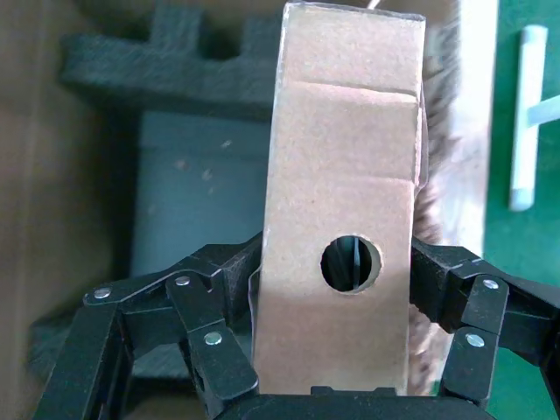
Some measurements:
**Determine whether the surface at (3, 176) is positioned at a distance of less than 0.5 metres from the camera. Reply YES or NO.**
YES

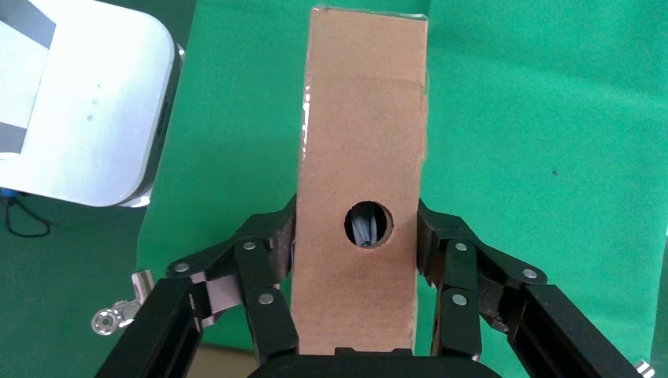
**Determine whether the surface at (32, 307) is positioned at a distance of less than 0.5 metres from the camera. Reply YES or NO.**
NO

